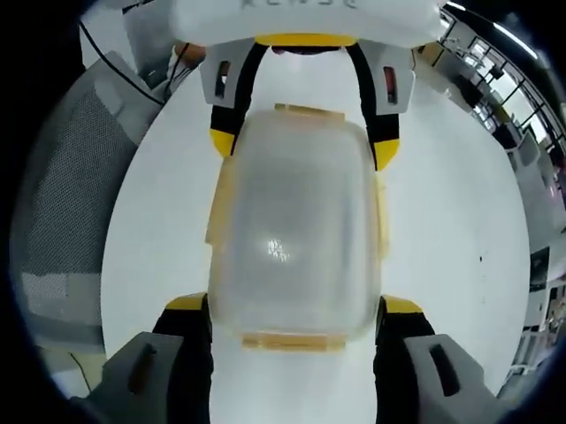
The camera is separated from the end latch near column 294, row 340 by 10.0 centimetres.
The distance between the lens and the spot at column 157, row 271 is 16.1 centimetres.
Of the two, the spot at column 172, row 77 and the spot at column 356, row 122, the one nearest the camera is the spot at column 356, row 122.
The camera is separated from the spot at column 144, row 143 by 20.7 centimetres.
